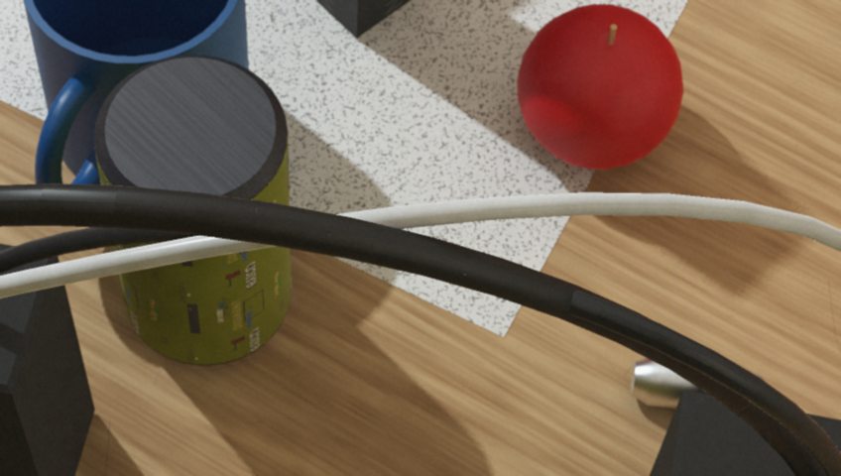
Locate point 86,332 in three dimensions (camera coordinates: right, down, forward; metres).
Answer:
(-0.130, 0.037, 0.742)

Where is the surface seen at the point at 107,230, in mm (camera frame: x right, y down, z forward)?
(-89, -2, 542)

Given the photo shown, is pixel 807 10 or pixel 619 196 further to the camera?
pixel 807 10

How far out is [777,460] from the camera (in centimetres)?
62.4

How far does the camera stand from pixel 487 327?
751 millimetres

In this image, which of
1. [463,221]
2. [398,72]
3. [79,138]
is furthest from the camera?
[398,72]

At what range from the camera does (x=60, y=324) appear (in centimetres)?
64.1

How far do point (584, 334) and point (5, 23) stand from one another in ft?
0.924

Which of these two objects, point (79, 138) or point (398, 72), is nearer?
point (79, 138)

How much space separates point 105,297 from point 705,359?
352 millimetres

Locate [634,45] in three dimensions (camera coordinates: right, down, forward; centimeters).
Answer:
(8.4, -7.6, 74.7)

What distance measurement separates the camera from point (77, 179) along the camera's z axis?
74.3 centimetres

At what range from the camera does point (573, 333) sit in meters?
0.752

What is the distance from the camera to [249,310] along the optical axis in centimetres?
70.6

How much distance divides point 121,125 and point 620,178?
234 millimetres

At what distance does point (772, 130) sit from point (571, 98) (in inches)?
4.29

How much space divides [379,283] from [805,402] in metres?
0.174

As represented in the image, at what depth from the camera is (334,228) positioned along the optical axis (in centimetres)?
41.5

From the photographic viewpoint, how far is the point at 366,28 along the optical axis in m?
0.816

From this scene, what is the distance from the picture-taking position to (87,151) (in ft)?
2.453

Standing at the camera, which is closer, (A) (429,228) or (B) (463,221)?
(B) (463,221)

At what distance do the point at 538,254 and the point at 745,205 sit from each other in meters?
0.315

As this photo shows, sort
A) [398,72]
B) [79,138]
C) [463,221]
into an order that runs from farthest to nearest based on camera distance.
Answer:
[398,72] → [79,138] → [463,221]
